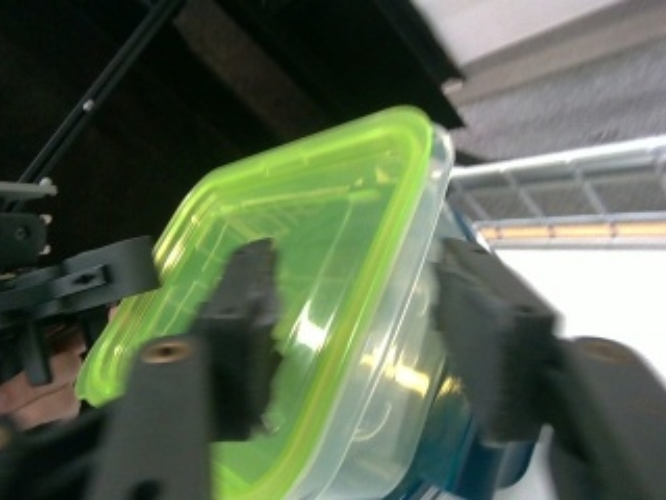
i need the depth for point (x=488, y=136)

Around 1.744m.

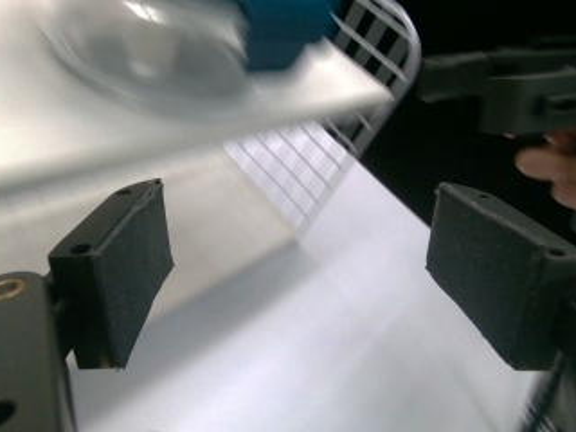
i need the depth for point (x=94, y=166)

Around 0.153m.

